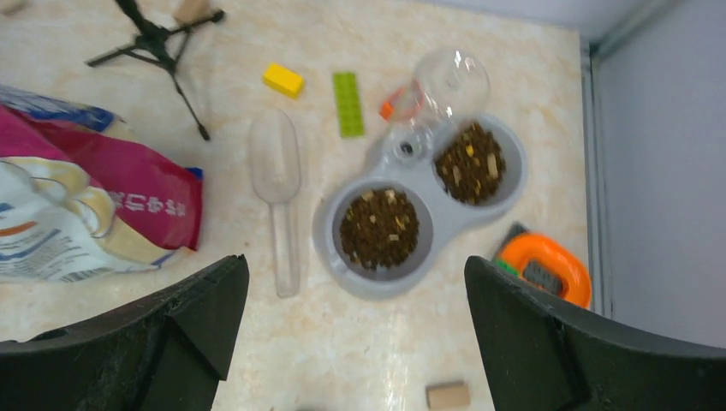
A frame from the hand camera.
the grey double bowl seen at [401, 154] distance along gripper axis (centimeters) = 26.6
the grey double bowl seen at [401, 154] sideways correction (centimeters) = right by 5.2
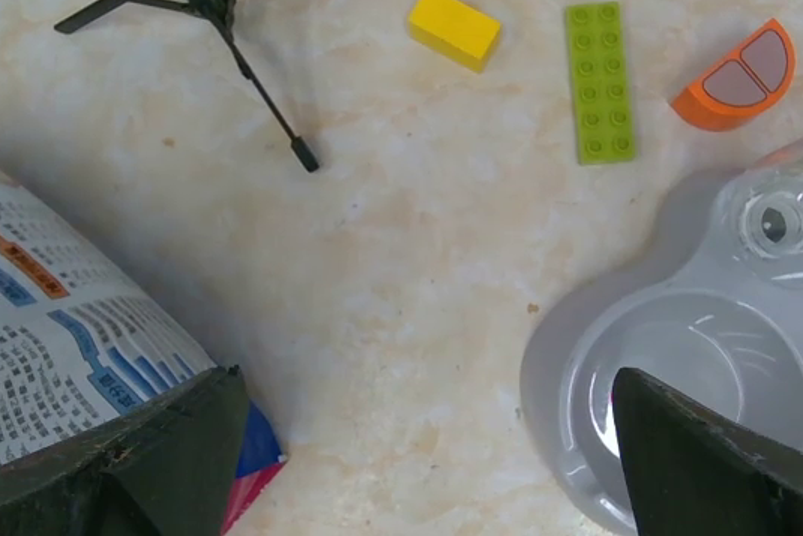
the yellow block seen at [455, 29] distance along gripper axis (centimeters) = 27.9
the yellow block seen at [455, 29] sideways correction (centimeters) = right by 1.4
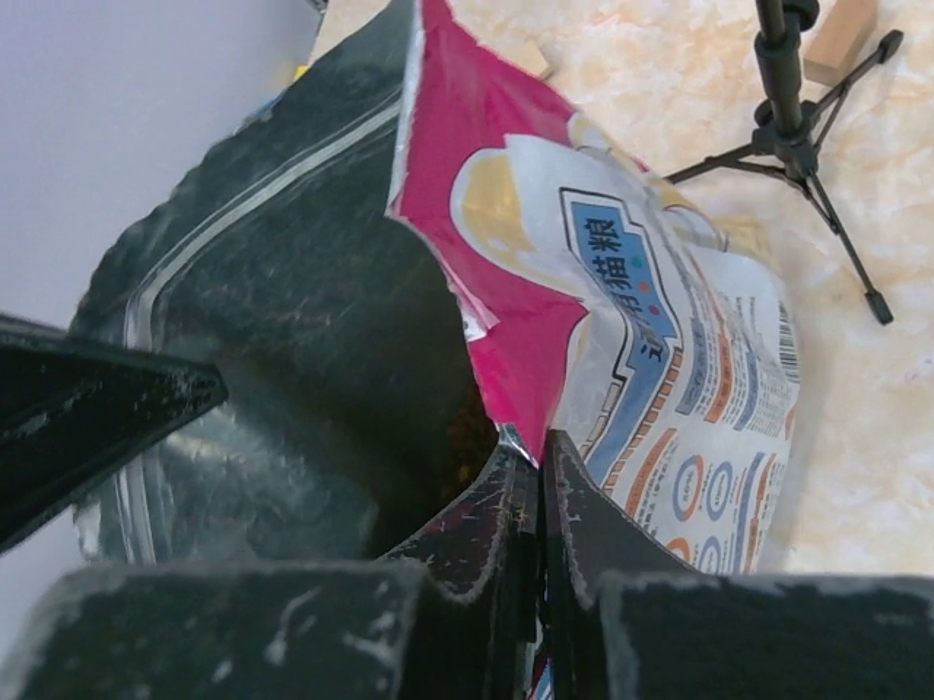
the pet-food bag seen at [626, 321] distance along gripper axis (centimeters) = 3.6
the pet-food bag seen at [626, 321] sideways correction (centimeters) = right by 2.3
